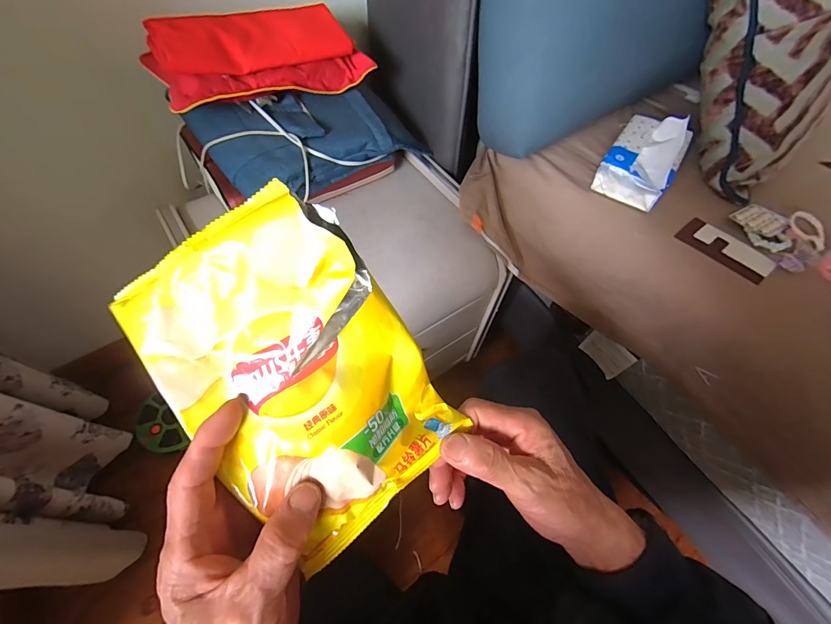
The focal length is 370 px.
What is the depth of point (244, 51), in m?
0.48
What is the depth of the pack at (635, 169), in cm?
55.1
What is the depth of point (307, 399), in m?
0.21
